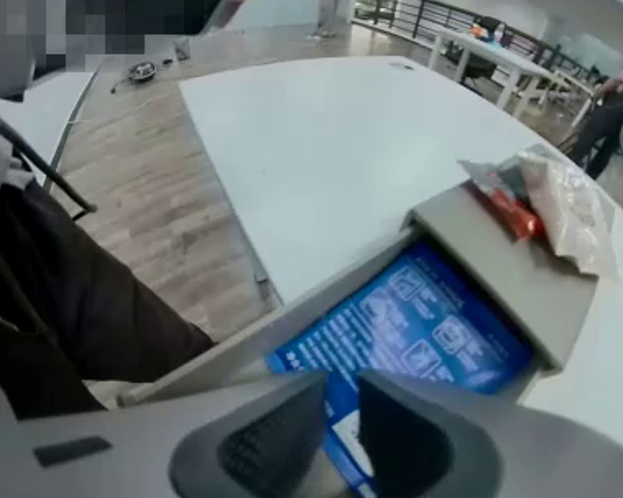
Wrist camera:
Input: What's the depth of the red packet at (507,209) in this frame?
Output: 11.8 centimeters.
Input: what is distance between the red packet at (507,209) and the spot at pixel (505,196)
Output: 1.2 centimeters.
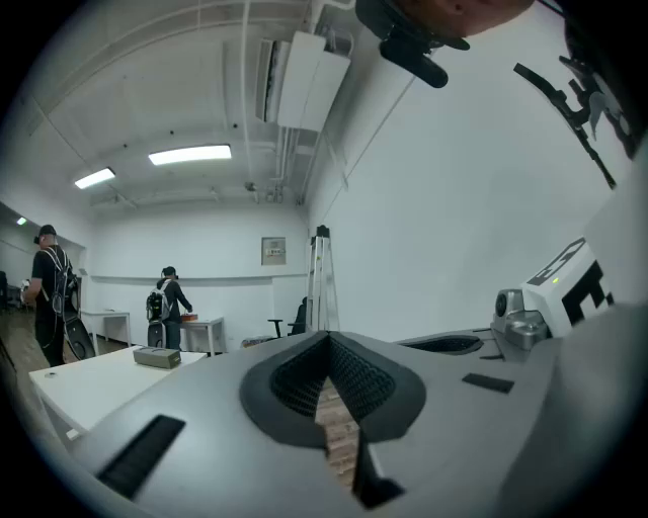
Input: What's the depth of the spot at pixel (224,347) in this frame?
Output: 219.6 centimeters.
Input: what is distance between the spot at pixel (406,172) and the spot at pixel (282,155)
Output: 192.1 centimeters.
